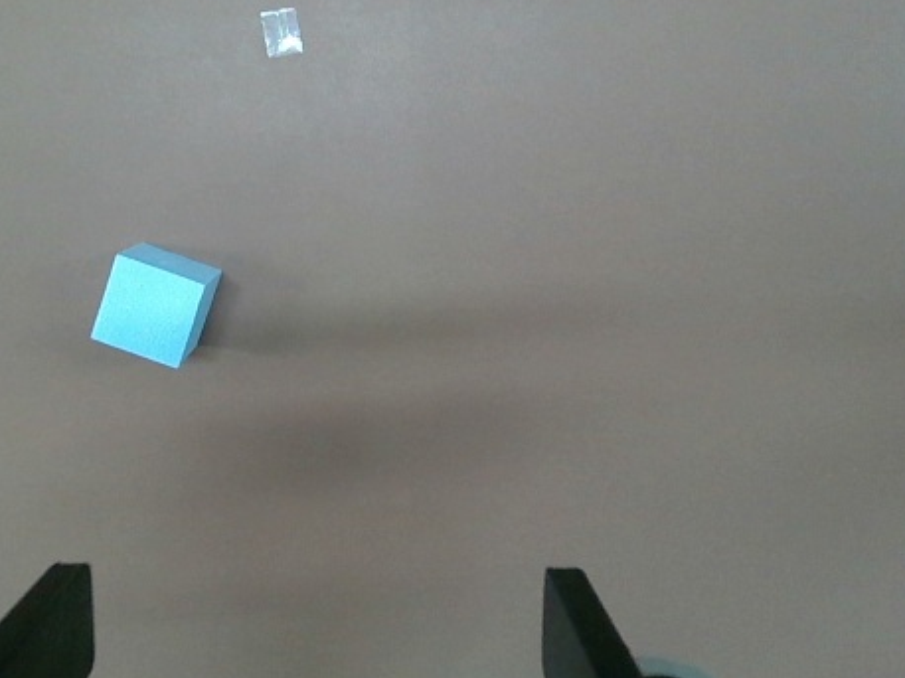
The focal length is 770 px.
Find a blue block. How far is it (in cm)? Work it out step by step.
Location: (157, 309)
Endpoints: (138, 357), (173, 252)
Span in pixels = √((173 - 138)² + (357 - 252)²) = 111 px
Physical span ≈ 7.6 cm
Depth = focal length × physical span / span in pixels = 770 × 7.6 / 111 = 52.7 cm
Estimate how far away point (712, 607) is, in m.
0.60
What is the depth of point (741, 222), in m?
0.55
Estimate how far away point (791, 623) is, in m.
0.61
